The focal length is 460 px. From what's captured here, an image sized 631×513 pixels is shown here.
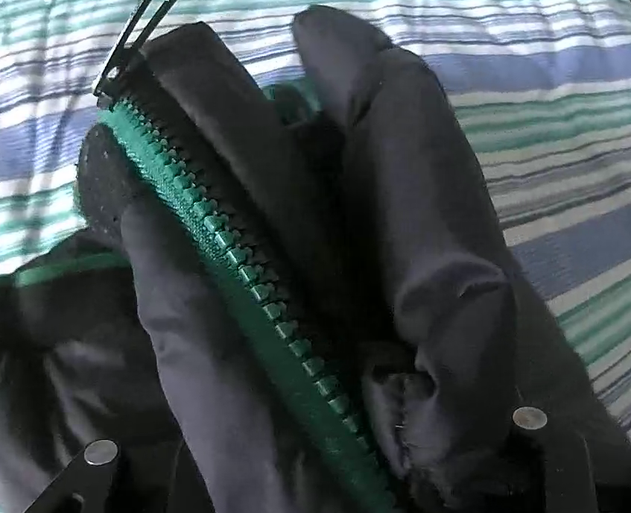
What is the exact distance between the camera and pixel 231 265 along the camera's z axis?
87mm

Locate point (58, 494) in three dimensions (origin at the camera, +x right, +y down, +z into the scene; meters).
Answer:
(-0.045, 0.041, 0.063)

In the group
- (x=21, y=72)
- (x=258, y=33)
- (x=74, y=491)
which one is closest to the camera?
(x=74, y=491)

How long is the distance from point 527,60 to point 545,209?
19.0 centimetres

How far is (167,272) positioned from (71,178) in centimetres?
26.0

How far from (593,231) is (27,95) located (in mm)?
497

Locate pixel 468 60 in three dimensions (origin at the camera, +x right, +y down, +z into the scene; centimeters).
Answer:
(14.8, -19.4, 41.0)

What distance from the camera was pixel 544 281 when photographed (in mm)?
329

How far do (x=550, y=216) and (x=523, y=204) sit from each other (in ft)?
0.094

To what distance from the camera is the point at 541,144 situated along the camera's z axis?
38.4cm

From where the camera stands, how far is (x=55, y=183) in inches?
11.47

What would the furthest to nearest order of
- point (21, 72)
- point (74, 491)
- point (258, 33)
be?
point (258, 33), point (21, 72), point (74, 491)

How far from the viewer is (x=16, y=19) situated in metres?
0.323

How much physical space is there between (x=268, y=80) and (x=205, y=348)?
0.324m

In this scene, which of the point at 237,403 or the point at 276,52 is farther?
the point at 276,52

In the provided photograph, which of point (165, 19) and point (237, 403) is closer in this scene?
point (237, 403)

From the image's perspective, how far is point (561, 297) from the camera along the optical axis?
12.88 inches

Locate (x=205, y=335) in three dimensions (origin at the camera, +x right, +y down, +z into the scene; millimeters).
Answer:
(-20, 14, 82)

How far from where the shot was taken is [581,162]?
387 millimetres

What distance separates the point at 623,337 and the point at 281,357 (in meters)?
0.366

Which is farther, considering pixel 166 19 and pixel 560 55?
pixel 560 55

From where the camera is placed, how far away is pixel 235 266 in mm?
87

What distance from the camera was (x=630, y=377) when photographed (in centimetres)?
31.8
